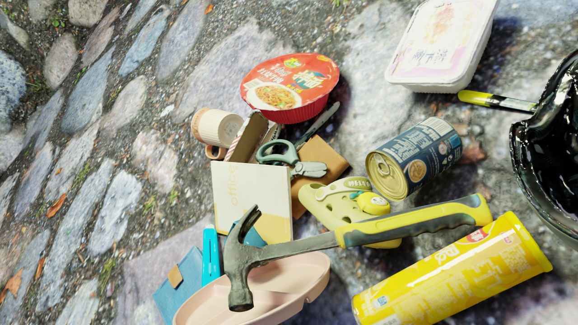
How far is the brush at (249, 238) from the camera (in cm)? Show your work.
Edges: (223, 242), (266, 243)
Actual span across the line of sight ≈ 7.1 cm
Span in pixels = √((266 − 223)² + (243 − 242)²) = 43 px
Focal length ≈ 410 px
Distance = focal length × actual span ÷ span in pixels = 410 × 7.1 ÷ 43 = 67.7 cm
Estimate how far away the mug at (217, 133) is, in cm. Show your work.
Edges: (234, 113), (208, 158)
Actual span across the line of sight ≈ 11.7 cm
Span in pixels = √((234 − 208)² + (158 − 113)²) = 52 px
Distance = focal length × actual span ÷ span in pixels = 410 × 11.7 ÷ 52 = 92.2 cm
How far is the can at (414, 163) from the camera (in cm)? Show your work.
Edges: (373, 184), (455, 130)
Actual span across the line of sight ≈ 13.4 cm
Span in pixels = √((455 − 373)² + (184 − 130)²) = 98 px
Distance = focal length × actual span ÷ span in pixels = 410 × 13.4 ÷ 98 = 56.1 cm
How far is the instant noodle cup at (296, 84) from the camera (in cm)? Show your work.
Edges: (240, 85), (335, 85)
Actual span across the line of sight ≈ 18.5 cm
Span in pixels = 335 − 240 = 95 px
Distance = focal length × actual span ÷ span in pixels = 410 × 18.5 ÷ 95 = 79.8 cm
